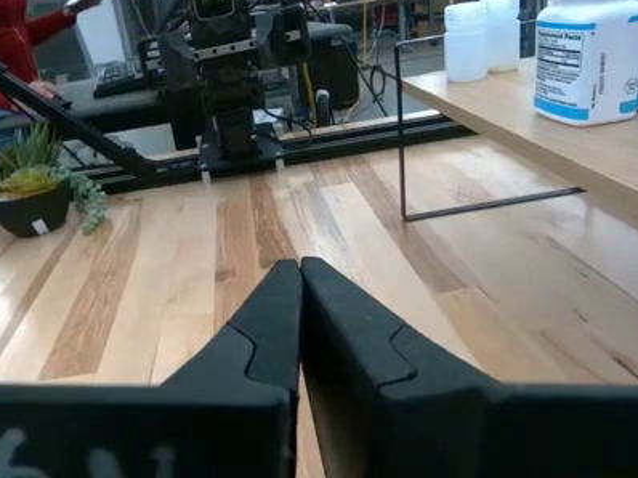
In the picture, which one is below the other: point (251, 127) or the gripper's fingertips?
the gripper's fingertips
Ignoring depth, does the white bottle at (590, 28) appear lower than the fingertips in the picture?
no
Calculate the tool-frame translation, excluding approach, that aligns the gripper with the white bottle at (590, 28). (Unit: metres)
right 0.168 metres, then up 0.042 metres
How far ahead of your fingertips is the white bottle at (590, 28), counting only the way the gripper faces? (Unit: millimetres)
193 millimetres
